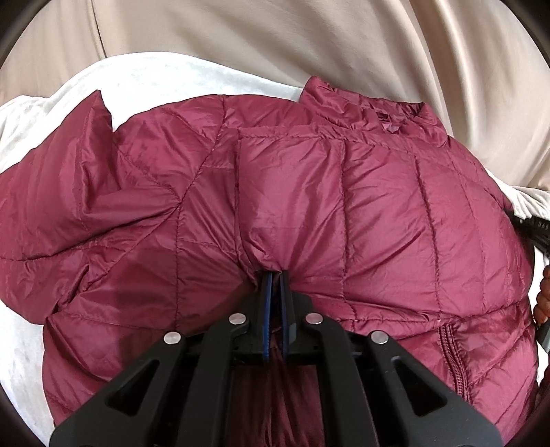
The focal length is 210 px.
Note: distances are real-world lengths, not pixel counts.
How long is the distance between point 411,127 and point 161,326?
34.3 centimetres

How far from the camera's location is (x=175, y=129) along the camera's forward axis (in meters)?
0.161

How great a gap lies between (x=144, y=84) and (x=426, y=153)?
1.134 feet

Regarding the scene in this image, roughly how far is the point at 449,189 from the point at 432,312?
0.140m

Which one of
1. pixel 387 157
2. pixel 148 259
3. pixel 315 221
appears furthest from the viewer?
pixel 387 157

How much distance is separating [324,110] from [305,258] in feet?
0.545

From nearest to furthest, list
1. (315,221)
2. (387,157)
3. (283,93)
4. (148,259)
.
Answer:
(148,259) < (315,221) < (387,157) < (283,93)

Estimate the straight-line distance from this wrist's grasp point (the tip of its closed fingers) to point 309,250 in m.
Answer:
0.031

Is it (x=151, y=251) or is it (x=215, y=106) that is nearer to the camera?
(x=151, y=251)

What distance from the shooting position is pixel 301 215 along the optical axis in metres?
0.145

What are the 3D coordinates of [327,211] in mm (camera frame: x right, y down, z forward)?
(39, -9, 148)

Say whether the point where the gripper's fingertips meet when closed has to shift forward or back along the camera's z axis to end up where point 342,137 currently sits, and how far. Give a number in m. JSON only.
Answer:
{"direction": "forward", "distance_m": 0.054}

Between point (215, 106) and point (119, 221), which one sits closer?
point (119, 221)

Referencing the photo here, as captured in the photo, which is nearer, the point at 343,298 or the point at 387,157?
the point at 343,298

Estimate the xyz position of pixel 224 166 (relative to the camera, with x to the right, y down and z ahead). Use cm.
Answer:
(-3.7, -4.5, 15.6)

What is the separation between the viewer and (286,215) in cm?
14.4

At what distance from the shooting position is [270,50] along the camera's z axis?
0.639ft

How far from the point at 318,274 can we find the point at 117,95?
0.287 m

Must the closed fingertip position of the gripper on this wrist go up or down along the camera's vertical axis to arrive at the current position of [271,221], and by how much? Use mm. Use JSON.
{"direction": "up", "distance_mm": 36}

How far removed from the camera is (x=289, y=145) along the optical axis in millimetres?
172

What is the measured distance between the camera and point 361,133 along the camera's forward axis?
7.55 inches

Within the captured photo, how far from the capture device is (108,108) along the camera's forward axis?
159 millimetres

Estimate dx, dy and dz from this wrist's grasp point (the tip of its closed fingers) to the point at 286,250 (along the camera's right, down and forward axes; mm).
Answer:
(9, -17, 8)

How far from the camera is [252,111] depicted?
0.200 m

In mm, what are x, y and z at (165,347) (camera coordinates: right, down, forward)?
(-39, 45, 60)

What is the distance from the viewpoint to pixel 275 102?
213 millimetres

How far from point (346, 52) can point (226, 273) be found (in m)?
0.272
